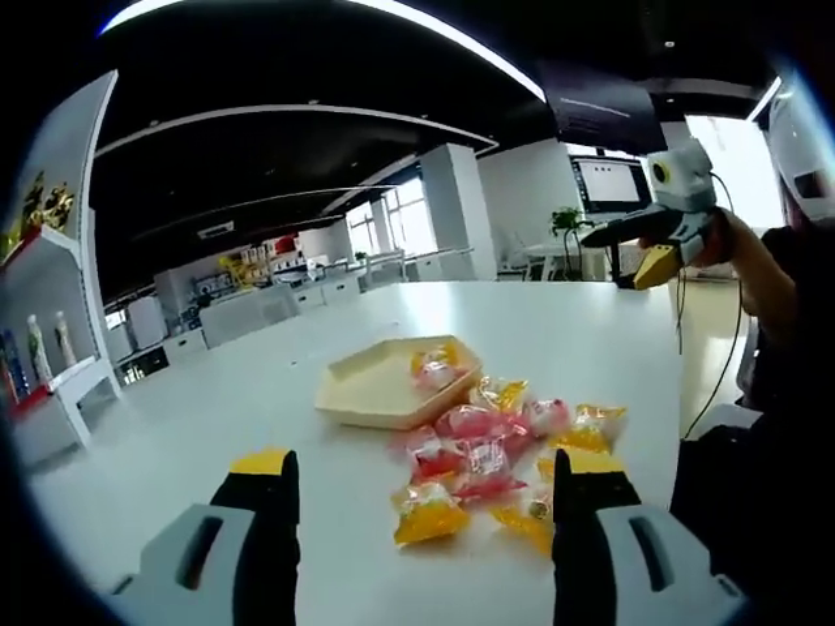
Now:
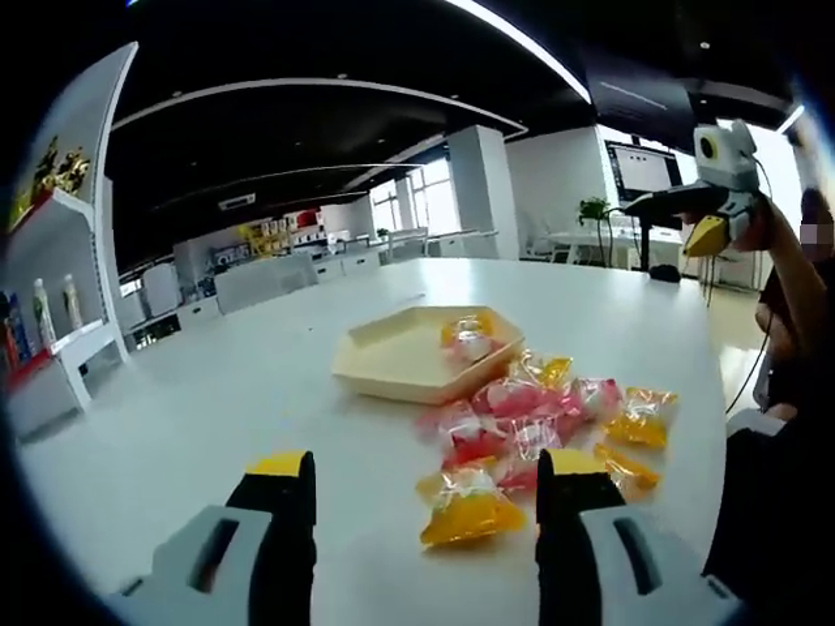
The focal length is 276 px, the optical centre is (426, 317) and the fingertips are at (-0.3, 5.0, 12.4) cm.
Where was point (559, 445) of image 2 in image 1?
[506, 461]
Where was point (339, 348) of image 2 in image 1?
[321, 382]
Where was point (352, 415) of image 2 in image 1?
[333, 443]
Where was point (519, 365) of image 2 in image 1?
[478, 391]
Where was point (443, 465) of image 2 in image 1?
[411, 480]
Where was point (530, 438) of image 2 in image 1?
[480, 456]
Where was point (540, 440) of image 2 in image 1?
[489, 457]
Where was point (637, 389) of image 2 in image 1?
[585, 406]
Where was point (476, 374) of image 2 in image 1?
[440, 402]
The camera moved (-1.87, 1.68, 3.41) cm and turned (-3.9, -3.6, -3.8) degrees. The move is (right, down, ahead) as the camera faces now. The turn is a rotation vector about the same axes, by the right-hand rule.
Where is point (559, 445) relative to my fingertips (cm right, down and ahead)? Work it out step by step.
Match in image 1: (506, 461)
Lens distortion: too large to triangulate
Depth by eye ≈ 13.9 cm
Right of the camera ≈ 8.0 cm
Down from the camera ≈ 7.7 cm
From the fingertips = (right, down, depth) - fingertips = (8.0, 7.7, 13.9) - (-0.3, 5.0, 12.4) = (8.3, 2.7, 1.5) cm
Between the fingers? no
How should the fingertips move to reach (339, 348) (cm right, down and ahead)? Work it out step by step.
Match in image 1: (321, 382)
Lens distortion: small
Corrected for the turn = (321, 382) rotated by (3.9, 3.6, 3.8) degrees = (338, 355)
Disparity in y = 355 - 348 = 7 px, too small to triangulate
Depth by eye ≈ 29.9 cm
Right of the camera ≈ -9.8 cm
Down from the camera ≈ 3.5 cm
From the fingertips = (right, down, depth) - fingertips = (-9.8, 3.5, 29.9) - (-0.3, 5.0, 12.4) = (-9.5, -1.5, 17.5) cm
Between the fingers? no
